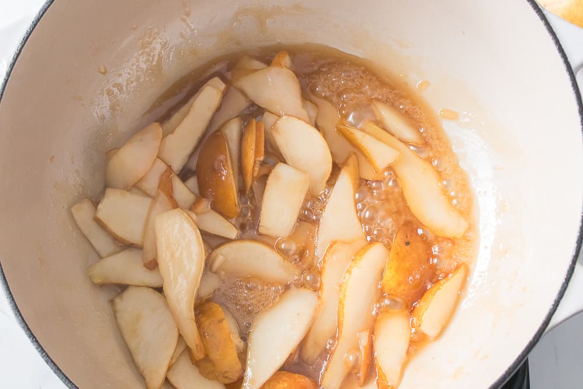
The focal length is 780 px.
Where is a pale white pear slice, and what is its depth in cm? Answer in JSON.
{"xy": [181, 271], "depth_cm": 38.6}
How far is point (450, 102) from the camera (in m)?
0.434
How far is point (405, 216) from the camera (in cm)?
43.1
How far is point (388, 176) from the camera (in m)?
0.431
